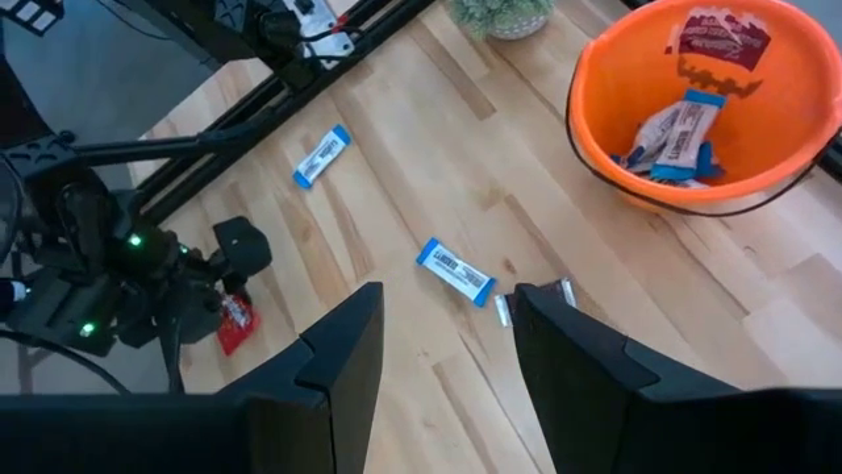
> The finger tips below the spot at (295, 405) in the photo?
No.
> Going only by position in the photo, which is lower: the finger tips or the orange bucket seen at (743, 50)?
In the photo, the finger tips appear lower than the orange bucket seen at (743, 50).
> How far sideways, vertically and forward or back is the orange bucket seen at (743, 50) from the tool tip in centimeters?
Estimate: 24.9cm to the right, 7.3cm up and 27.3cm forward.
